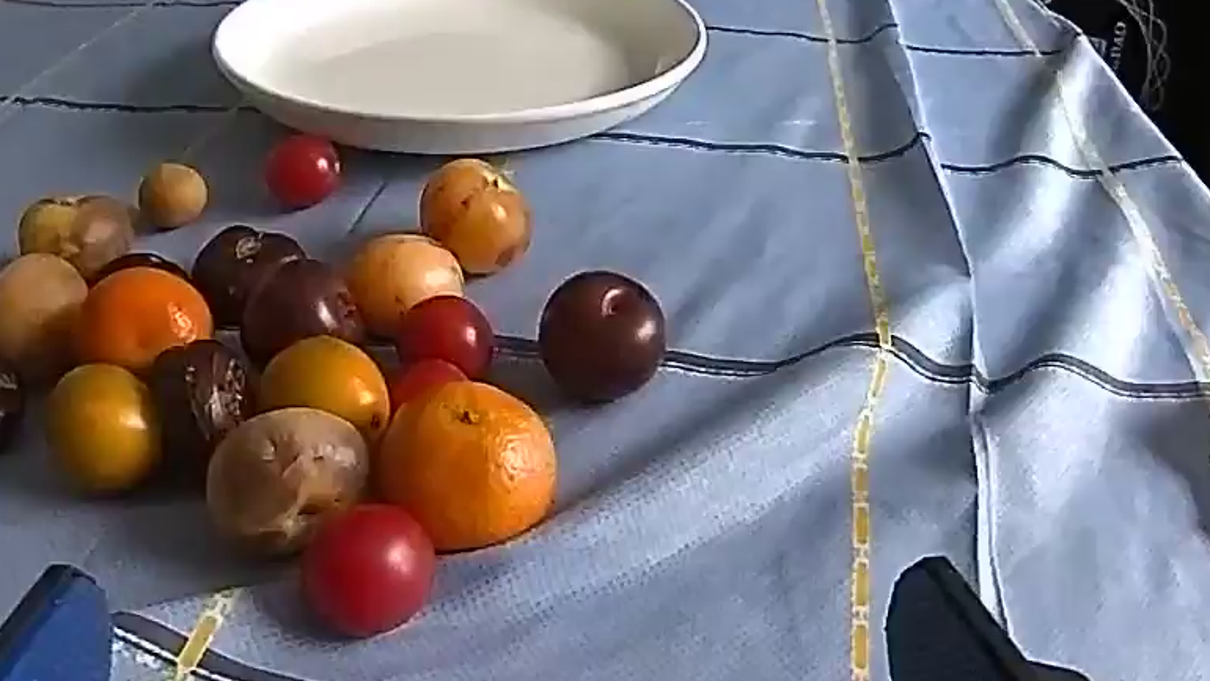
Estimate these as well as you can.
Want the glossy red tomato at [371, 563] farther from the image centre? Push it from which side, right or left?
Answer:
Right
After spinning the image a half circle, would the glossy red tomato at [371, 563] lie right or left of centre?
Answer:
Right
